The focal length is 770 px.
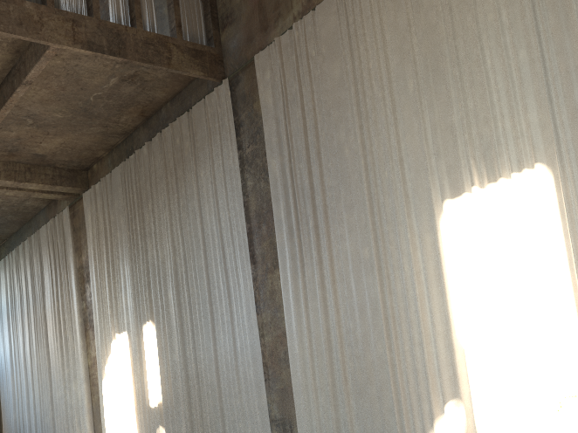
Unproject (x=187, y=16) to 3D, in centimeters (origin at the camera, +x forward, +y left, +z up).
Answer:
(1695, 212, 416)

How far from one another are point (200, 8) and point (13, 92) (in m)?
4.28

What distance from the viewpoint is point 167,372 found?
57.5 ft

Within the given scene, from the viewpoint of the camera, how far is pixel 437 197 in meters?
11.4

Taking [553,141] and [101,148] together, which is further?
[101,148]

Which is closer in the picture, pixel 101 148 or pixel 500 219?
pixel 500 219

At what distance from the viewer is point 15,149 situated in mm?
20287

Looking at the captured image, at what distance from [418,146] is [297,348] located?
433cm

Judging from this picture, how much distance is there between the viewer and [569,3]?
9.87m

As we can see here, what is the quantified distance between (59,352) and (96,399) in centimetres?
248

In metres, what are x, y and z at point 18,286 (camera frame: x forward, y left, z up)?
(26.02, 9.05, -2.38)

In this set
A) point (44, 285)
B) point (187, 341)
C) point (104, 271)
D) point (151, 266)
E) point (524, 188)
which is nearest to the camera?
point (524, 188)

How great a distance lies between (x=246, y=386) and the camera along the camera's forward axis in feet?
49.1

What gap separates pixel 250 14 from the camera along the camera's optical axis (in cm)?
1604

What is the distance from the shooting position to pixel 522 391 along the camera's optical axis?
9828 millimetres

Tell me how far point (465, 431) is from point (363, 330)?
2.58 meters

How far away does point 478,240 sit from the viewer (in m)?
10.7

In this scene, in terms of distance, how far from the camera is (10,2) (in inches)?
559

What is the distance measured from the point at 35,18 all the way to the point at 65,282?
10159 millimetres

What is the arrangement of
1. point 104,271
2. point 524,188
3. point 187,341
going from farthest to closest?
point 104,271 → point 187,341 → point 524,188

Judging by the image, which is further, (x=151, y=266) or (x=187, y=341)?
(x=151, y=266)

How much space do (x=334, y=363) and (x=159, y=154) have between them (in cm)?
775

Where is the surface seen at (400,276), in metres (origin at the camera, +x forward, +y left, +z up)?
(11.87, -1.73, -0.93)
